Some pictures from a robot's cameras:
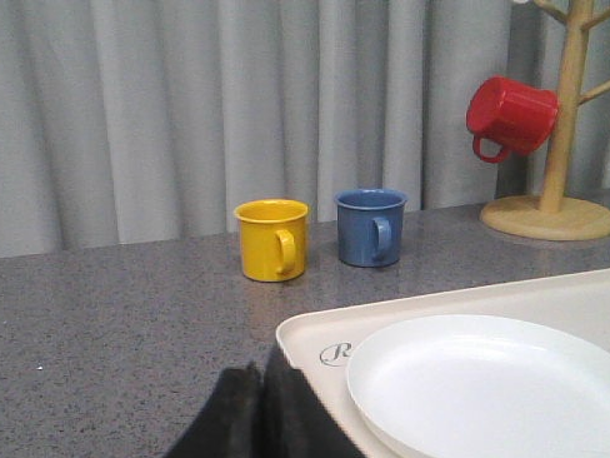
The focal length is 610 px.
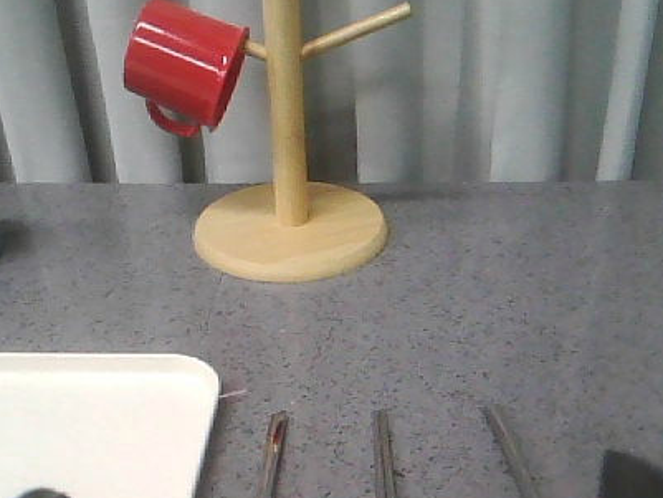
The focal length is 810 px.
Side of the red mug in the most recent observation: left.
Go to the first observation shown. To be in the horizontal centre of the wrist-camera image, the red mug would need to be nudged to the left.
